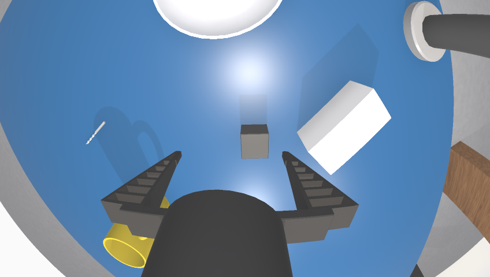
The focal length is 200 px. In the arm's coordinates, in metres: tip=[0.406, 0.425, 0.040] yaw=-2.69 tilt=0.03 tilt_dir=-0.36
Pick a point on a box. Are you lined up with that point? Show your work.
Box: at (344, 125)
Spot straight below the gripper: (237, 117)
Gap right in the image ≈ 0.112 m
Gap up in the image ≈ 0.013 m (as if seen from straight overhead; perspective puts the point's pixel below the landing spot)
Image right, in the arm's axes = (cos(yaw), sin(yaw)) = (cos(-2.69), sin(-2.69)) = (-0.900, -0.436)
Image up, in the arm's axes = (-sin(yaw), cos(yaw)) = (0.436, -0.900)
Move = gap right × image right + gap up × image up = 0.112 × (-0.900, -0.436) + 0.013 × (0.436, -0.900) = (-0.095, -0.061) m
Target = tip + move = (0.406, 0.425) + (-0.095, -0.061) = (0.311, 0.364) m
Distance to move = √((-0.095)² + (-0.061)²) = 0.113 m
Lined up (within 0.02 m)? 0.113 ≥ 0.02, so no
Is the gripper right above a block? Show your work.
Block: at (254, 141)
Spot straight below the gripper: (237, 117)
Gap right in the image ≈ 0.020 m
Gap up in the image ≈ -0.018 m
Image right, in the arm's axes = (cos(yaw), sin(yaw)) = (cos(-2.69), sin(-2.69)) = (-0.900, -0.436)
Image up, in the arm's axes = (-sin(yaw), cos(yaw)) = (0.436, -0.900)
Move = gap right × image right + gap up × image up = 0.020 × (-0.900, -0.436) + (-0.018) × (0.436, -0.900) = (-0.026, 0.007) m
Target = tip + move = (0.406, 0.425) + (-0.026, 0.007) = (0.380, 0.432) m
Distance to move = √((-0.026)² + 0.007²) = 0.027 m
Lined up (within 0.02 m)? 0.027 ≥ 0.02, so no
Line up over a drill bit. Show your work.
Drill bit: at (96, 131)
Spot straight below the gripper: (237, 117)
Gap right in the image ≈ -0.220 m
Gap up in the image ≈ -0.018 m
Image right, in the arm's axes = (cos(yaw), sin(yaw)) = (cos(-2.69), sin(-2.69)) = (-0.900, -0.436)
Image up, in the arm's axes = (-sin(yaw), cos(yaw)) = (0.436, -0.900)
Move = gap right × image right + gap up × image up = -0.220 × (-0.900, -0.436) + (-0.018) × (0.436, -0.900) = (0.190, 0.112) m
Target = tip + move = (0.406, 0.425) + (0.190, 0.112) = (0.596, 0.537) m
Distance to move = √(0.190² + 0.112²) = 0.221 m
Lined up before moving (within 0.02 m)? 0.221 ≥ 0.02, so no
